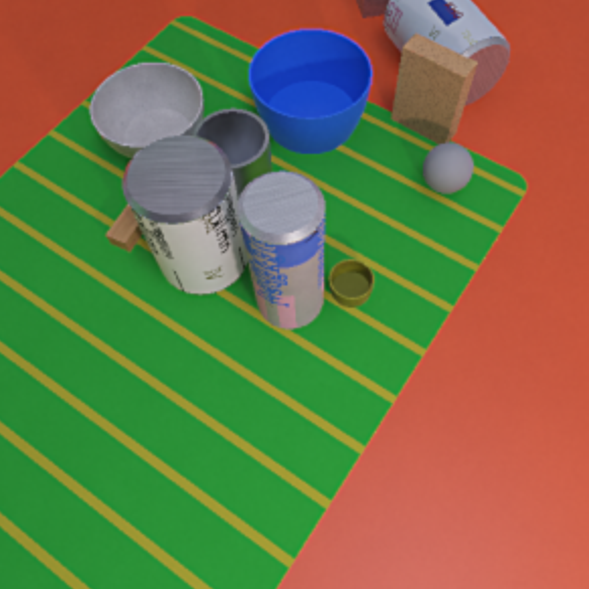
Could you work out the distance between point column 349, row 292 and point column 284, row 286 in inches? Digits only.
3.7
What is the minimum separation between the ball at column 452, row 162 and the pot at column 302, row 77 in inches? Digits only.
2.7
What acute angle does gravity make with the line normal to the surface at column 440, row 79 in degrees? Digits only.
90
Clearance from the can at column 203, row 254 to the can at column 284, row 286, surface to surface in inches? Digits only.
0.8
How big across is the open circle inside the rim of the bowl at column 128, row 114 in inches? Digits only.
3.7
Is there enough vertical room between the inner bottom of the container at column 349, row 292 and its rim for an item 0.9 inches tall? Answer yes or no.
no
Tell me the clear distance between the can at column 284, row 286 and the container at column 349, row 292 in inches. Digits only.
0.2
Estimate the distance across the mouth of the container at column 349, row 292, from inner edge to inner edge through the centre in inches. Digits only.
1.3
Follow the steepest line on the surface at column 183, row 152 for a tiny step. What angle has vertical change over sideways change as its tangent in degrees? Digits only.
0
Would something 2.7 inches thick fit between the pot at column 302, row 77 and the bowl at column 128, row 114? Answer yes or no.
no
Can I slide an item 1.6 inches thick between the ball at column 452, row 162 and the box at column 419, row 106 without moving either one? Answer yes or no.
no
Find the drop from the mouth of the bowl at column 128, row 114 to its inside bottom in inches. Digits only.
1.5
